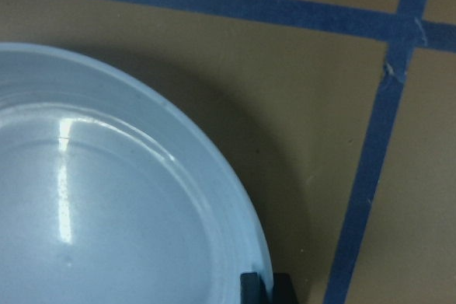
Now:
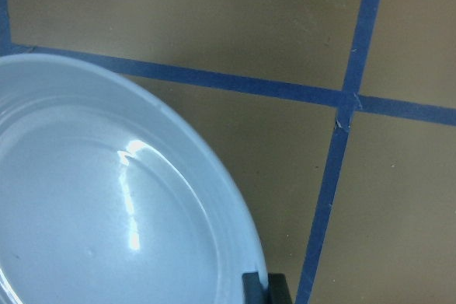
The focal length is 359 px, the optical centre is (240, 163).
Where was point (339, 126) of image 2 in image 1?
[390, 72]
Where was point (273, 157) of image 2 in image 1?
[283, 126]
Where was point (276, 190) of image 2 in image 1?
[287, 178]
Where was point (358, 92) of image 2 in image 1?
[422, 17]
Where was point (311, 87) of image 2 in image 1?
[348, 8]
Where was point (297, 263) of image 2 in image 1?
[315, 292]
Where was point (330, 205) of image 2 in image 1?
[370, 202]
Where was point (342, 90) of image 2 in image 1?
[396, 13]
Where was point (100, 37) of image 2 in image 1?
out of view
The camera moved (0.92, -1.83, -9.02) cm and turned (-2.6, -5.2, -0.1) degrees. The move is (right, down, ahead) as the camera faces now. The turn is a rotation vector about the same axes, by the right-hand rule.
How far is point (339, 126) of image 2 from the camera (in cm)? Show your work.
Same point in image 1: (390, 72)
Lens distortion: small
Corrected for the turn = (390, 72) rotated by (2.6, 5.2, 0.1) degrees = (432, 50)
Shift in x = 432 - 339 = 93 px
Pixels from centre = 432 - 240 = 192 px
Depth = (focal length * move right - pixels from centre * move ahead) / shift = (359 * 0.92 - 192 * (-9.02)) / 93 = (330.28 - (-1731.84)) / 93 = 2062.12 / 93 = 22.2 cm
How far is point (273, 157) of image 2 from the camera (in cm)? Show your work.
Same point in image 1: (283, 126)
Lens distortion: small
Corrected for the turn = (283, 126) rotated by (2.6, 5.2, 0.1) degrees = (317, 109)
Shift in y = 109 - 157 = -48 px
Pixels from centre = 109 - 163 = -54 px
Depth = (focal length * move down - pixels from centre * move ahead) / shift = (359 * (-1.83) - (-54) * (-9.02)) / (-48) = (-656.97 - 487.08) / (-48) = -1144.05 / (-48) = 23.8 cm
